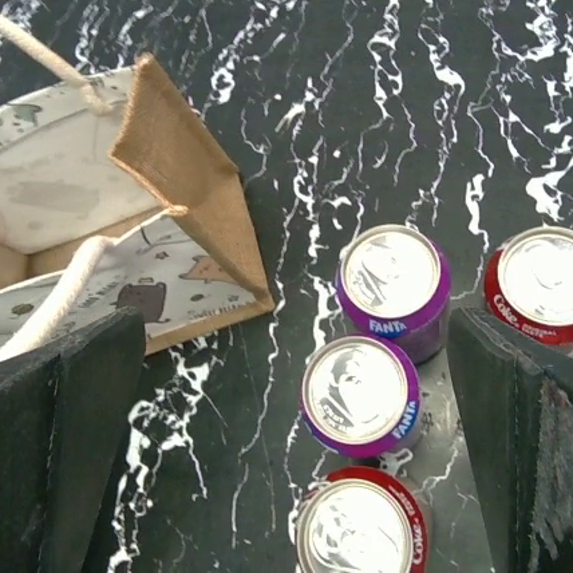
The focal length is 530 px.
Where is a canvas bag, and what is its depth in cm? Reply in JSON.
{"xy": [97, 178], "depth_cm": 41.6}
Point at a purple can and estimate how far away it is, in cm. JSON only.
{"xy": [394, 279], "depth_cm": 28.5}
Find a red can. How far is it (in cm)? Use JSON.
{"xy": [548, 281], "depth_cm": 26.6}
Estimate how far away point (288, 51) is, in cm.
51.6
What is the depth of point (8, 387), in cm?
8.5
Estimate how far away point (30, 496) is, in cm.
8.8
